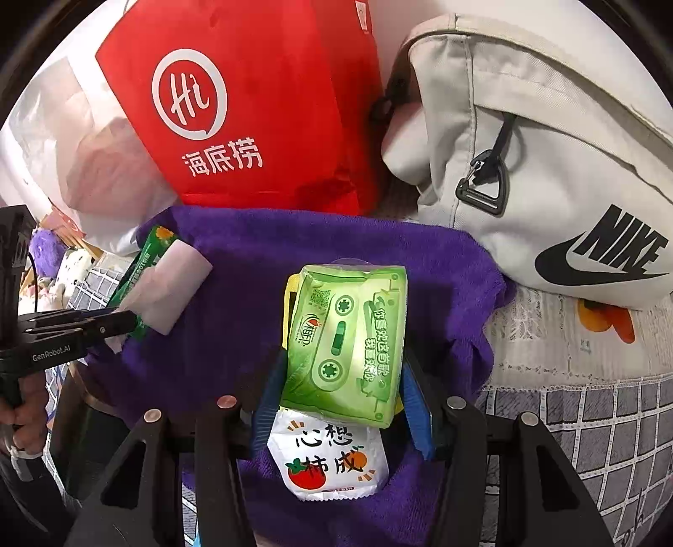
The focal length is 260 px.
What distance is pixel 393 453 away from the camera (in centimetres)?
11.7

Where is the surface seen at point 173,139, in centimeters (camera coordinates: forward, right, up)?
(17.1, -15.4, 13.4)

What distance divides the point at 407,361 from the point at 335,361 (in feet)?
0.095

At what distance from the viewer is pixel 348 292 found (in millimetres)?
119

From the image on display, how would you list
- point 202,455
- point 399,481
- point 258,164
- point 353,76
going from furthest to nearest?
1. point 258,164
2. point 353,76
3. point 399,481
4. point 202,455

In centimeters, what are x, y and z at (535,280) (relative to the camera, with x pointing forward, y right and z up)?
(15.1, 14.1, 0.4)

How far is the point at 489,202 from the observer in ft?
0.438

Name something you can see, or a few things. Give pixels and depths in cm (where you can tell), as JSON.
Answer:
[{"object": "green pack", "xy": [347, 345], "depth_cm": 10.5}, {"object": "yellow pack", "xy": [290, 303]}, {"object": "tomato sachet", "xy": [332, 459], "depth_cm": 11.4}]

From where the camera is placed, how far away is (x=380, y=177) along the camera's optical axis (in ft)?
0.711

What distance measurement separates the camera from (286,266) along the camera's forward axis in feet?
0.693

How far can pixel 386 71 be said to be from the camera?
0.169m

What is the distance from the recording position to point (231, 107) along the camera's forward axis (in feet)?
0.446

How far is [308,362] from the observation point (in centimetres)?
10.4

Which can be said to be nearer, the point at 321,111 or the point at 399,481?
the point at 399,481

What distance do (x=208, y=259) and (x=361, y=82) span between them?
0.213 metres

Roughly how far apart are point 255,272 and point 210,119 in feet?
0.442

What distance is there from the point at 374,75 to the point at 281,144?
3.94 inches

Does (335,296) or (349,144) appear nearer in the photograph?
(335,296)
